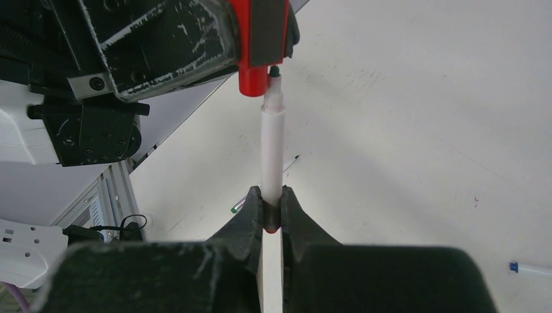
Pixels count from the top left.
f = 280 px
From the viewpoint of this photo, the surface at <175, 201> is 515 mm away.
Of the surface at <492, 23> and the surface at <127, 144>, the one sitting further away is the surface at <492, 23>.
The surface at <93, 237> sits 404 mm from the camera.
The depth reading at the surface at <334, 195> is 379 mm.
